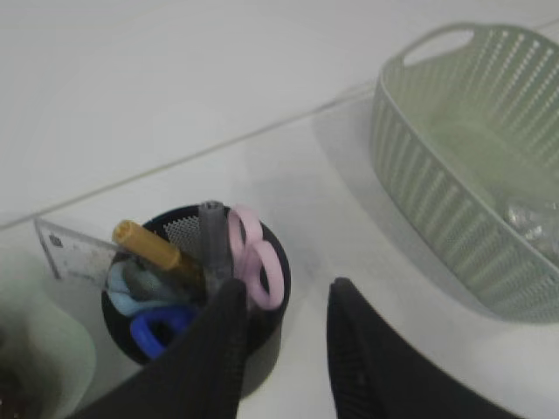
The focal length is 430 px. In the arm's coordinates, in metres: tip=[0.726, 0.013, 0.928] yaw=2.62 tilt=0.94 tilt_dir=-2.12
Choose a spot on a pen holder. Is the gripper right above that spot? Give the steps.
Pen holder: at (262, 335)
Going straight down, the gripper lands at: (271, 398)
Error right in the image ~ -0.006 m
Error up in the image ~ 0.010 m
Image right, in the arm's axes = (cos(yaw), sin(yaw)) = (cos(2.62), sin(2.62)) = (-0.867, 0.498)
Image up, in the arm's axes = (-sin(yaw), cos(yaw)) = (-0.498, -0.867)
Move = error right * image right + error up * image up = -0.006 * (-0.867, 0.498) + 0.010 * (-0.498, -0.867) = (0.000, -0.012) m
Goal = tip + move = (0.726, 0.013) + (0.000, -0.012) = (0.726, 0.001) m
Distance to move = sqrt(0.000**2 + (-0.012)**2) = 0.012 m
Lined up (within 0.02 m)? 0.012 < 0.02, so yes
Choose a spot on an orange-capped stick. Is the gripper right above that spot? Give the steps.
Orange-capped stick: at (148, 250)
Going straight down, the gripper lands at: (271, 398)
Error right in the image ~ -0.059 m
Error up in the image ~ 0.045 m
Image right, in the arm's axes = (cos(yaw), sin(yaw)) = (cos(2.62), sin(2.62)) = (-0.867, 0.498)
Image up, in the arm's axes = (-sin(yaw), cos(yaw)) = (-0.498, -0.867)
Move = error right * image right + error up * image up = -0.059 * (-0.867, 0.498) + 0.045 * (-0.498, -0.867) = (0.029, -0.068) m
Goal = tip + move = (0.726, 0.013) + (0.029, -0.068) = (0.755, -0.055) m
Distance to move = sqrt(0.029**2 + (-0.068)**2) = 0.074 m
Lined up (within 0.02 m)? 0.074 >= 0.02, so no
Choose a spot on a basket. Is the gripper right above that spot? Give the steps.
Basket: at (436, 175)
Going straight down, the gripper lands at: (271, 398)
Error right in the image ~ 0.095 m
Error up in the image ~ 0.113 m
Image right, in the arm's axes = (cos(yaw), sin(yaw)) = (cos(2.62), sin(2.62)) = (-0.867, 0.498)
Image up, in the arm's axes = (-sin(yaw), cos(yaw)) = (-0.498, -0.867)
Move = error right * image right + error up * image up = 0.095 * (-0.867, 0.498) + 0.113 * (-0.498, -0.867) = (-0.139, -0.051) m
Goal = tip + move = (0.726, 0.013) + (-0.139, -0.051) = (0.587, -0.038) m
Distance to move = sqrt((-0.139)**2 + (-0.051)**2) = 0.148 m
Lined up (within 0.02 m)? 0.148 >= 0.02, so no
